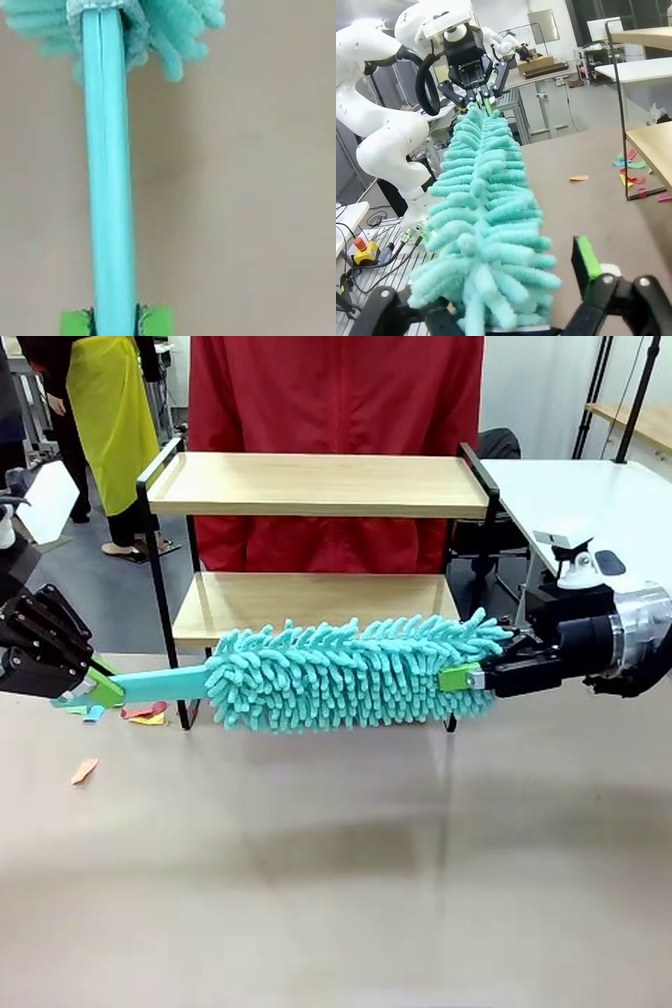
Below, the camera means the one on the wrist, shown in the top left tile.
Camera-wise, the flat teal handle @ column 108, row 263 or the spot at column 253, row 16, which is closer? The flat teal handle @ column 108, row 263.
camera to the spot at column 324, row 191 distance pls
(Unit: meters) 0.427 m.
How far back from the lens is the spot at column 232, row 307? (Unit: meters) 0.401 m.
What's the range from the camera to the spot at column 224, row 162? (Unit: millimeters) 429 mm.
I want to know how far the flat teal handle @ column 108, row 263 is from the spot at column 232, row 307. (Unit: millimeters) 281 mm.
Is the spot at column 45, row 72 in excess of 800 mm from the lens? No.
